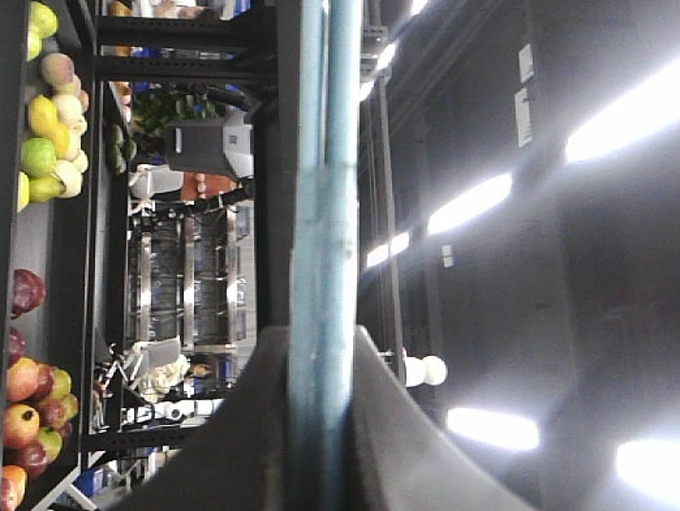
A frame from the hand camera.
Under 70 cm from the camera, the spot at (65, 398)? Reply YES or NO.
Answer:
NO
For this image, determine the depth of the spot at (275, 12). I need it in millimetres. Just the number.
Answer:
1471
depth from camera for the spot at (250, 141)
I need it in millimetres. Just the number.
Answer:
2862
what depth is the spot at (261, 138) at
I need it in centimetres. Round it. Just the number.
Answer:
215
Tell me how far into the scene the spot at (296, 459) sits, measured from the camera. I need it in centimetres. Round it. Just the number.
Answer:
9
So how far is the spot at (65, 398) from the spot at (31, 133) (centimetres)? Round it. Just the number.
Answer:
57
